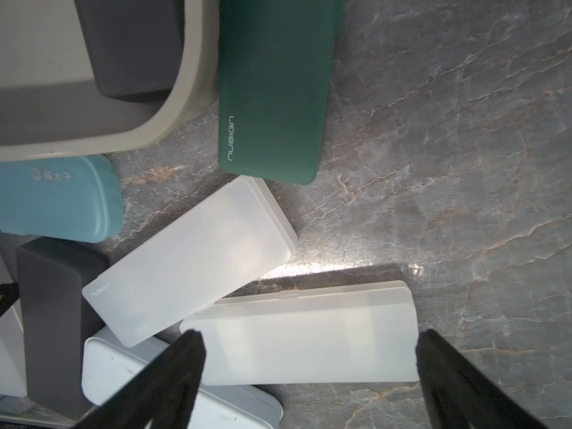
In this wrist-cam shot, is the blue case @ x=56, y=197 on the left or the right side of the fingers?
left

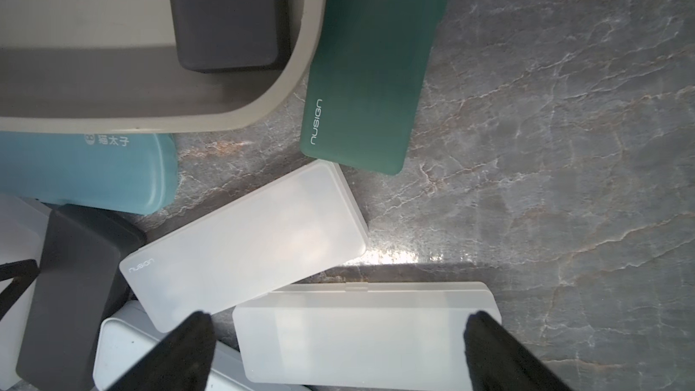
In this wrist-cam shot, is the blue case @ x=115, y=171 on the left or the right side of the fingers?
left

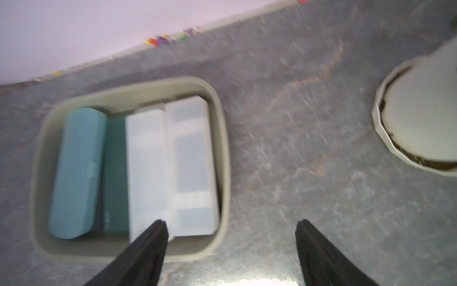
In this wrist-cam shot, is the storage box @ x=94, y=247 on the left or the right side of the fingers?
left

